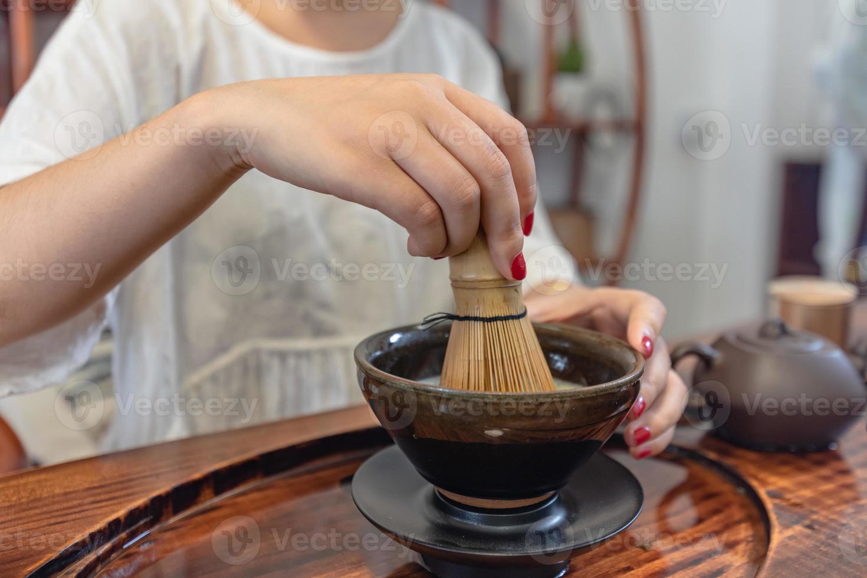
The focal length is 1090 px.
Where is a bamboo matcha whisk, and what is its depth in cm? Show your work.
Location: (490, 330)
Opposite edges: (468, 249), (507, 391)
Apparent span = sqrt((507 - 468)^2 + (391 - 249)^2) = 147 px
True span ≈ 6.8 cm
Distance from the camera = focal length * true span / apparent span = 1090 * 6.8 / 147 = 50.4 cm
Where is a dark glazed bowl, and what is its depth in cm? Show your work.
Location: (498, 420)
Opposite edges: (371, 407), (626, 413)
Apparent span = sqrt((626 - 371)^2 + (413 - 407)^2) = 255 px
True span ≈ 10.8 cm
Distance from the camera = focal length * true span / apparent span = 1090 * 10.8 / 255 = 46.2 cm
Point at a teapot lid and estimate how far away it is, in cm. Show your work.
Location: (780, 338)
Opposite edges: (736, 334), (826, 344)
Apparent span = sqrt((826 - 736)^2 + (344 - 334)^2) = 91 px
True span ≈ 5.2 cm
Distance from the camera = focal length * true span / apparent span = 1090 * 5.2 / 91 = 62.3 cm
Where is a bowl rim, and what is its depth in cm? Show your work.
Location: (499, 396)
Opposite edges: (356, 365), (643, 370)
Apparent span = sqrt((643 - 356)^2 + (370 - 365)^2) = 287 px
True span ≈ 12.0 cm
Distance from the camera = focal length * true span / apparent span = 1090 * 12.0 / 287 = 45.6 cm
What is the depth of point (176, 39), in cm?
77.3
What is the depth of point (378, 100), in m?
0.474
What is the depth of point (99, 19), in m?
0.724
